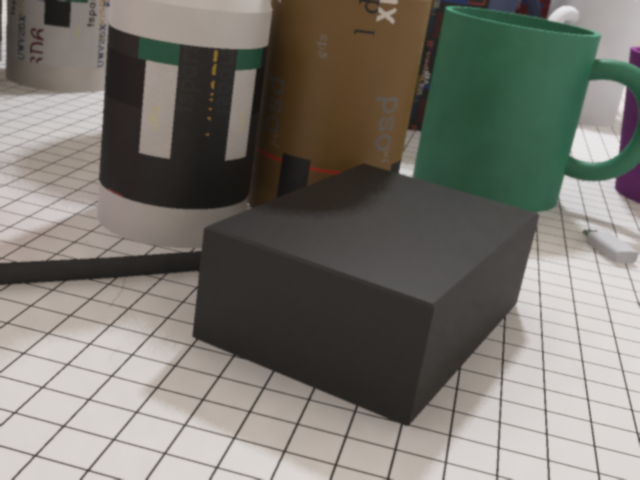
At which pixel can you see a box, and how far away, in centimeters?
(363, 285), 21.6 centimeters

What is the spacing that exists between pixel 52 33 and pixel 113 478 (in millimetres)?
365

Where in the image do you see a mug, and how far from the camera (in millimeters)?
(514, 107), 395 millimeters

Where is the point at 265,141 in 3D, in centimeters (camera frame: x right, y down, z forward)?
(-2.1, -3.8, 33.0)

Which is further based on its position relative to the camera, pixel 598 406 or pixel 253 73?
pixel 253 73

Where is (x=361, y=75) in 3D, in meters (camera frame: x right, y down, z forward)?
(0.015, -0.059, 0.309)

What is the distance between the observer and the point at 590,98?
25.53 inches

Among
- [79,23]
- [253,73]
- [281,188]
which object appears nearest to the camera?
[253,73]

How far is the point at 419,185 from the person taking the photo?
304mm

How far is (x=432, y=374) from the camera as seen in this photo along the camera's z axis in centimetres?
22.6

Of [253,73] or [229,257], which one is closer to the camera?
[229,257]

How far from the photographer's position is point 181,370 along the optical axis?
0.230 meters

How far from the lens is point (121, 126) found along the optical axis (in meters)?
0.298

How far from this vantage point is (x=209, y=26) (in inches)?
11.09

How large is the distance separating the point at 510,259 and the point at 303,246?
77mm

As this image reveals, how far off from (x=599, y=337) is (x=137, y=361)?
0.157 meters

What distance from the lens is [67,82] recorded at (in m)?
0.501

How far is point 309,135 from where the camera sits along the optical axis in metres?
0.317

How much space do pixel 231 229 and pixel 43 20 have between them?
1.015ft
